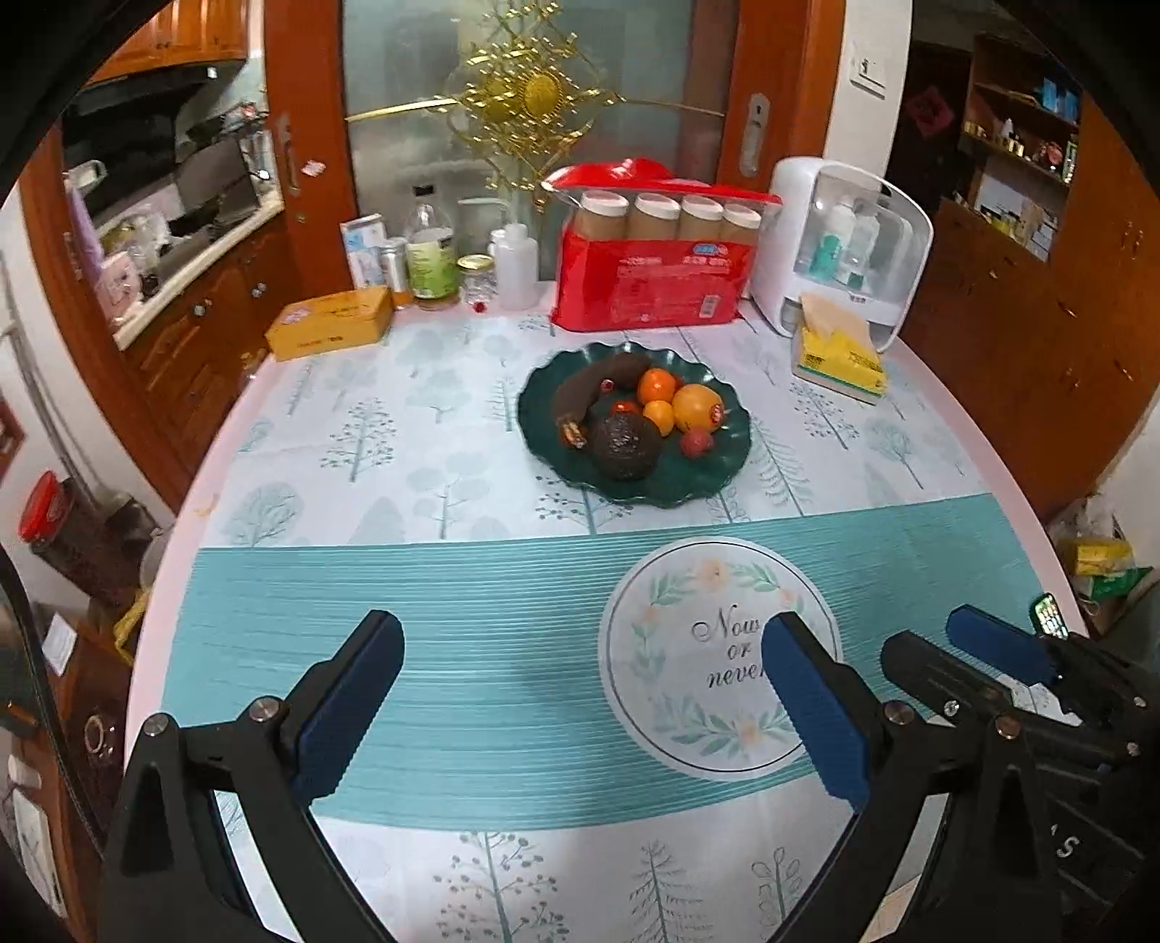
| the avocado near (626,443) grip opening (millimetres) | 64 |
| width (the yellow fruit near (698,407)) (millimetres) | 51 |
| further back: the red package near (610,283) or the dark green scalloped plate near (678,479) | red package |
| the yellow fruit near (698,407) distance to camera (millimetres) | 422 |
